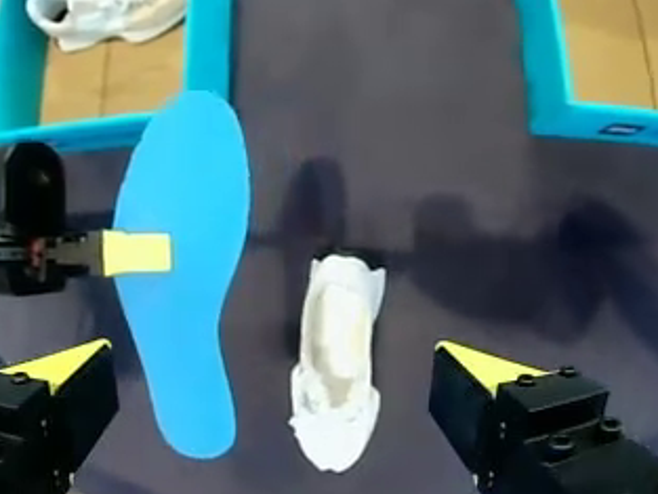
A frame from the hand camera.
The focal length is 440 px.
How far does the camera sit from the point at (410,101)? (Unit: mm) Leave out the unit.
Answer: 546
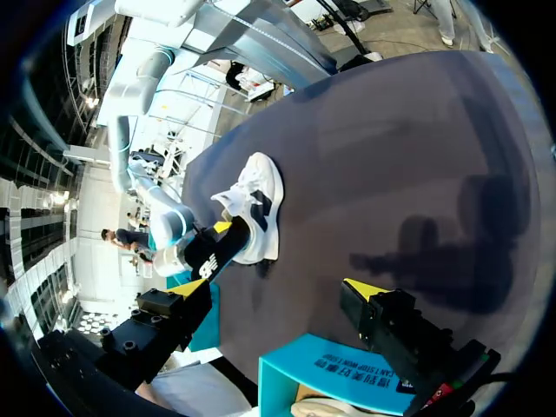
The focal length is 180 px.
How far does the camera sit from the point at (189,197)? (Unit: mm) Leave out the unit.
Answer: 1005
